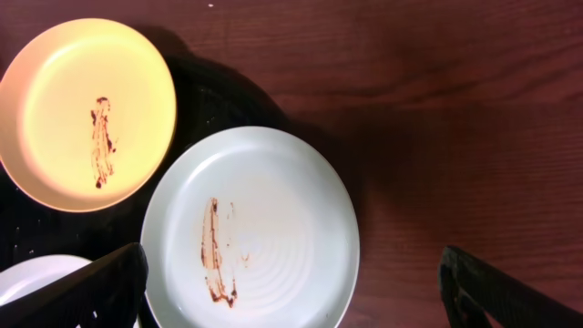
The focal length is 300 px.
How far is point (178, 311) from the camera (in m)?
0.247
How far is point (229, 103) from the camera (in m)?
0.297
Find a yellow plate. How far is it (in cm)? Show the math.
Pixel: (87, 98)
Edge pixels: (87, 19), (87, 210)
Size in pixels = 210 - 19 = 191 px
Real size ≈ 18.9 cm
Depth = focal length · real size / size in pixels = 300 · 18.9 / 191 = 29.7 cm
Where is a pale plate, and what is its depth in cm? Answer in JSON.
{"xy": [284, 250], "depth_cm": 24.3}
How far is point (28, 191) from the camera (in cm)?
27.9
